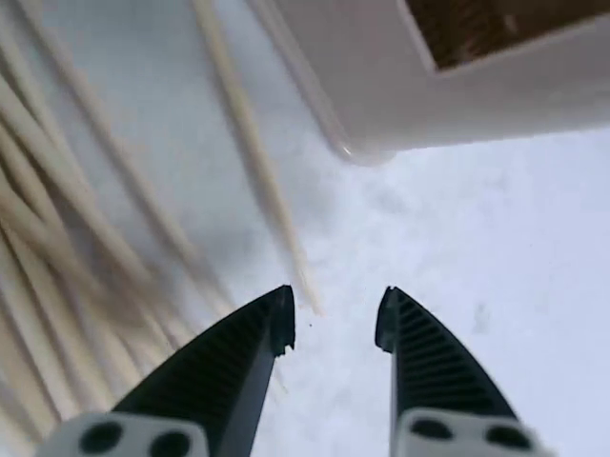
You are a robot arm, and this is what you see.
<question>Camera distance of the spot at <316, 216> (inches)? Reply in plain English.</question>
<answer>The depth is 6.2in.</answer>
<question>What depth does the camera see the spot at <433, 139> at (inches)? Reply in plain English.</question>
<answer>4.9in.</answer>
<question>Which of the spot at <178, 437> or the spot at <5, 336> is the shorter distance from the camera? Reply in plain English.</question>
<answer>The spot at <178, 437>, it seems.</answer>
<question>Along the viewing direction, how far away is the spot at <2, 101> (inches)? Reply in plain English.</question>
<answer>Roughly 4.4in from the viewpoint.</answer>
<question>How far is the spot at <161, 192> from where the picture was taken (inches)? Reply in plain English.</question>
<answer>Roughly 5.2in.</answer>
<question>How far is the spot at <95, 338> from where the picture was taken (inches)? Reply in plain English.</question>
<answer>5.0in.</answer>
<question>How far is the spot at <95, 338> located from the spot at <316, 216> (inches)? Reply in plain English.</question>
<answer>3.2in or so.</answer>
